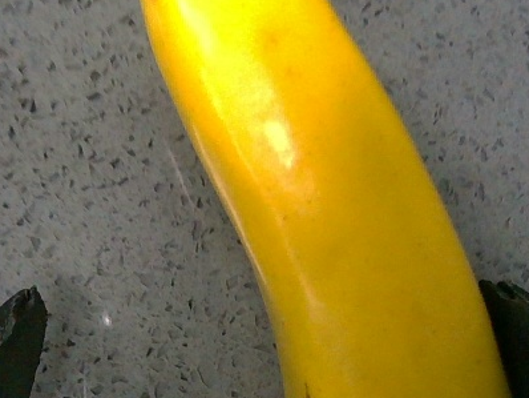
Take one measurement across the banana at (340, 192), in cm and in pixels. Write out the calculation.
Physical size ≈ 3.5 cm
Endpoints: (236, 226), (424, 166)
Apparent size = √((424 − 236)² + (226 − 166)²) = 197 px
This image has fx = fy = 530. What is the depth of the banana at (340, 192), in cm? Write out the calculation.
Depth = focal length × physical size / apparent size = 530 × 3.5 / 197 = 9.4 cm
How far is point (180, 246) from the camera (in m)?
0.122
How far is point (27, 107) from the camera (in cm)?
12.4
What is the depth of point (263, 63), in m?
0.090
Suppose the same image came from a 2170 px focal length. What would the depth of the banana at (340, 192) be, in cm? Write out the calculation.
Depth = focal length × physical size / apparent size = 2170 × 3.5 / 197 = 38.6 cm
